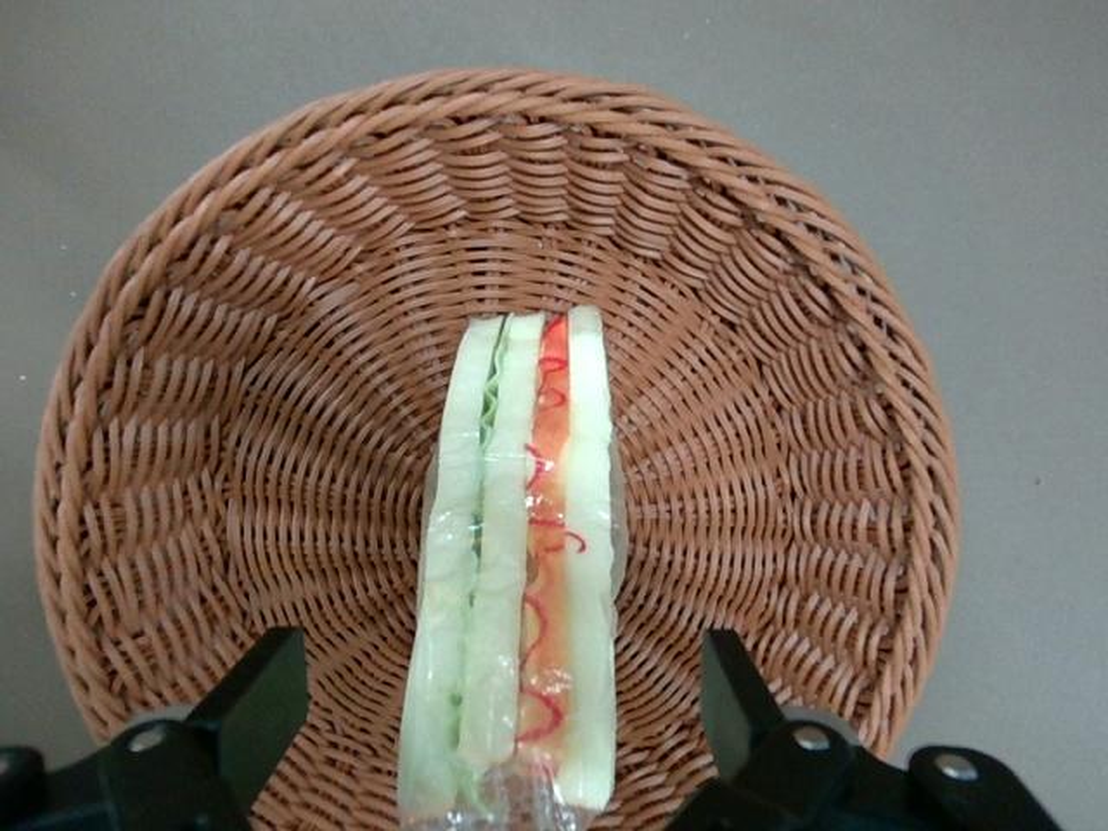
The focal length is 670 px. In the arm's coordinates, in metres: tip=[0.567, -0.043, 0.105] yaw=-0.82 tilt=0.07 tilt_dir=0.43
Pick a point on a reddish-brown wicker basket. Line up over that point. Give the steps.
Reddish-brown wicker basket: at (244, 407)
Spot straight below the gripper: (508, 639)
Offset right in the image ≈ -0.102 m
Offset up in the image ≈ 0.051 m
Image right, in the arm's axes = (cos(yaw), sin(yaw)) = (cos(-0.82), sin(-0.82)) = (0.682, -0.731)
Image up, in the arm's axes = (-sin(yaw), cos(yaw)) = (0.731, 0.682)
Move = offset right × image right + offset up × image up = -0.102 × (0.682, -0.731) + 0.051 × (0.731, 0.682) = (-0.032, 0.109) m
Target = tip + move = (0.567, -0.043) + (-0.032, 0.109) = (0.535, 0.066) m
Length of the move = √((-0.032)² + 0.109²) = 0.114 m
Lined up before moving (within 0.02 m)? 0.114 ≥ 0.02, so no
